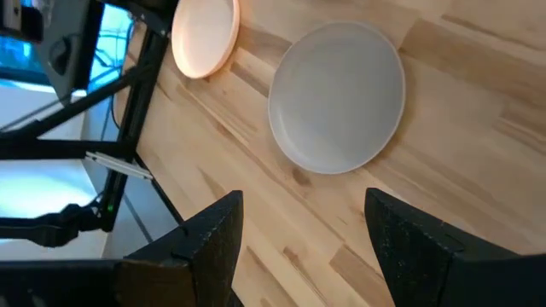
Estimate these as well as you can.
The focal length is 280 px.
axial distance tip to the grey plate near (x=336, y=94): 26.6 cm
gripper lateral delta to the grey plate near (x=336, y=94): 6.4 cm right
